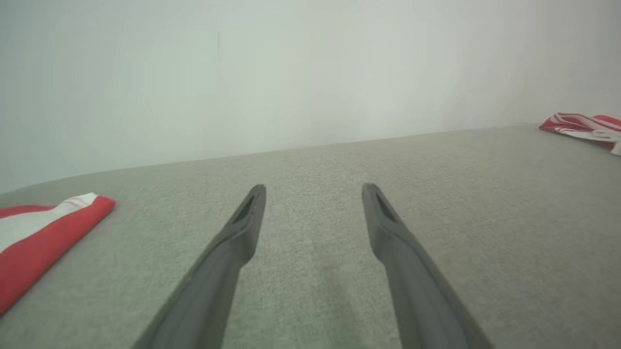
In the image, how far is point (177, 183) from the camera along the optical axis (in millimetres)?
239

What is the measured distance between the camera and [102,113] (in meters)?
0.37

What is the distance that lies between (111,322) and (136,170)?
220mm

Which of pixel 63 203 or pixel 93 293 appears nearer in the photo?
pixel 93 293

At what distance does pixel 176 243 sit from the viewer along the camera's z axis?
0.546ft

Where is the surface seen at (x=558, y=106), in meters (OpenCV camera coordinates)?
(0.721, -0.225, 0.647)

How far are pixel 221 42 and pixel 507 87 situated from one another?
66.6cm

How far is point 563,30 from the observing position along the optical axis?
532mm

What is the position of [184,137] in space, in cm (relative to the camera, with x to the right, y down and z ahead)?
(-23.5, -8.4, 42.3)

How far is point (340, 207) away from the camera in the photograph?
199 millimetres

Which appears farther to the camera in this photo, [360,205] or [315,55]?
[315,55]

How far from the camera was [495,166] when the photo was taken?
26.4 centimetres

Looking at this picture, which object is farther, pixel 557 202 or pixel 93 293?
pixel 557 202

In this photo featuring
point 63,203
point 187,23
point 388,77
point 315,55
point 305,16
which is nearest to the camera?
point 63,203

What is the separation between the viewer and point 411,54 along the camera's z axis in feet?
1.52

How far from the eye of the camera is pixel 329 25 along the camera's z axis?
0.40 m

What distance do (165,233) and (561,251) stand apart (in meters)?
0.29

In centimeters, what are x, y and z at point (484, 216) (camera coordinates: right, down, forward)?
(14.1, 2.7, 18.8)

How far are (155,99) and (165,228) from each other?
0.31 metres

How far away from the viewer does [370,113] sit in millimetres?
500

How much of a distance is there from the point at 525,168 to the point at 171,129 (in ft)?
1.72

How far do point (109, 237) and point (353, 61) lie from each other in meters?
0.45

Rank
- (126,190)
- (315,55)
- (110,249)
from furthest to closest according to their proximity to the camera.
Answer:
(315,55) → (126,190) → (110,249)
